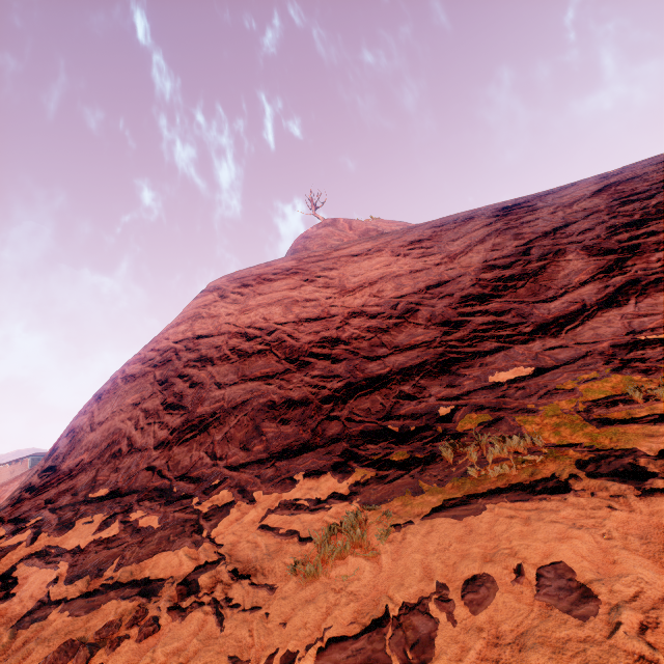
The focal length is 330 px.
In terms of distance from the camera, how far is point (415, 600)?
165cm

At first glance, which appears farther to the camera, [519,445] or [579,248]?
[579,248]

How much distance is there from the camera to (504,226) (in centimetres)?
879

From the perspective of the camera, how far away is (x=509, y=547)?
1.76 meters

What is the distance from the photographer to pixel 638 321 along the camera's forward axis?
13.1ft

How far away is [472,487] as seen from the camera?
243cm

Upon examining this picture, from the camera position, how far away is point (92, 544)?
11.9 ft

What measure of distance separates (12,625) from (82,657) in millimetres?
1330

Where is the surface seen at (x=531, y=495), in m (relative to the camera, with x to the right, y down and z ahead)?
(1.28, 1.05, 2.13)

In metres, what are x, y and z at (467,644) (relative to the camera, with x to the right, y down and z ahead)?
(0.55, 1.26, 1.34)

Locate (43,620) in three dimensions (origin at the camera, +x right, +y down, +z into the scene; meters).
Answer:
(-2.26, 2.26, 2.60)

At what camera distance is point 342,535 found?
2311 mm

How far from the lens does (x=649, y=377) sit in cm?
297

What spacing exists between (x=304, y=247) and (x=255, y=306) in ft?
52.7

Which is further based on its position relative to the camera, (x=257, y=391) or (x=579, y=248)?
(x=579, y=248)

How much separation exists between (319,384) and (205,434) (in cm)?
200

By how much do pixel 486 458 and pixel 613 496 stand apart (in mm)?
959

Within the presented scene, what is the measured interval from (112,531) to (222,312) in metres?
6.94

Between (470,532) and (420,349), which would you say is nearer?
(470,532)

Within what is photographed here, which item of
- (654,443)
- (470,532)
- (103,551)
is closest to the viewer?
(470,532)

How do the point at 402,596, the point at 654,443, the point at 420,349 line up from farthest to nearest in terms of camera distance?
the point at 420,349
the point at 654,443
the point at 402,596

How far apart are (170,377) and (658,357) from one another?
7984 mm

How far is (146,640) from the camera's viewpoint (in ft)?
6.72
